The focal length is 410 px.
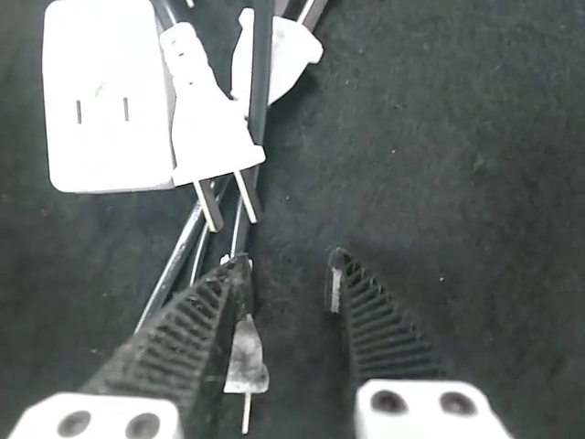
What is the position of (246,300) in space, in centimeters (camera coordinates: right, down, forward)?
(-1.2, 2.5, 12.2)

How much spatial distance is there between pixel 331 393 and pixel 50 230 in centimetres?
10.1

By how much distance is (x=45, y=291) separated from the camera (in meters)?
0.13

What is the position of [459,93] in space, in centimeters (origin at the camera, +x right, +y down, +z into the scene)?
(5.4, -3.8, 13.0)

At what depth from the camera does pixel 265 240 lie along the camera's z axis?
13.0cm

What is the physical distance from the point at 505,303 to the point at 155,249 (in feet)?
0.37

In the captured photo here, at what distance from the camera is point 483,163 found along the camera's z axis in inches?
5.22

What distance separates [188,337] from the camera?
0.309 feet

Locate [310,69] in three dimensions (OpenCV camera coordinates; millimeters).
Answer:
(7, -44, 126)

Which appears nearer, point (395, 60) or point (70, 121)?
point (70, 121)

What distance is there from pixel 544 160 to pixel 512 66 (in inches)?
1.25

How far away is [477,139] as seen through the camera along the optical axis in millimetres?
132

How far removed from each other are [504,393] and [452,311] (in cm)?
3.4

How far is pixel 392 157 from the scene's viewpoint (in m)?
0.13

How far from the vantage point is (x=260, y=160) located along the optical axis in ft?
0.36

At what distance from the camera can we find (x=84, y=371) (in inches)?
5.09

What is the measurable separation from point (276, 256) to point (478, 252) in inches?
2.57

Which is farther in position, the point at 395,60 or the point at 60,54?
the point at 395,60

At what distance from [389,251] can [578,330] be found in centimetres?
7.0

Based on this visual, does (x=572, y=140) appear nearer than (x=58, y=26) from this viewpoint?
No

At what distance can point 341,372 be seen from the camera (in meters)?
0.14
